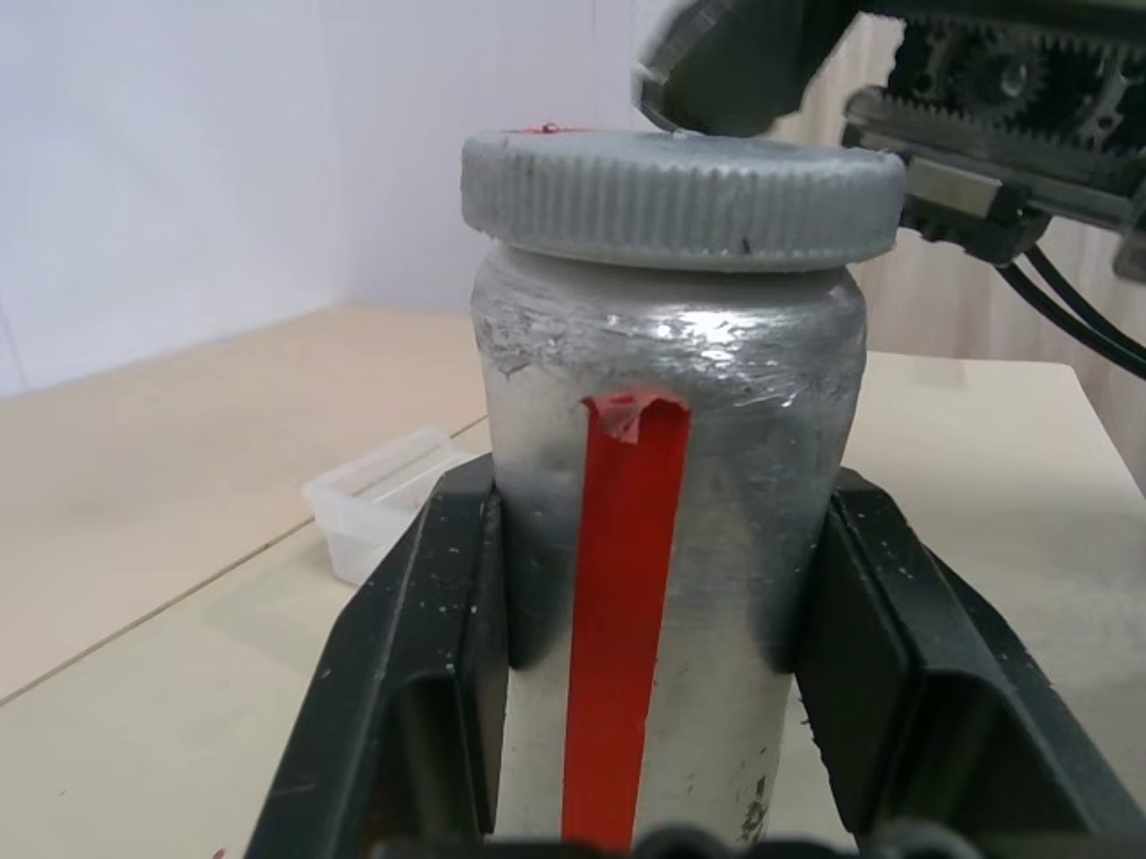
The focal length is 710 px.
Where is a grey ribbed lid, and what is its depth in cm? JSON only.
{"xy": [658, 201], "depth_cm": 5.8}
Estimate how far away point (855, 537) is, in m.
0.073
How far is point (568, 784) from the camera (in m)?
0.082
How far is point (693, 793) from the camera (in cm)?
8.4
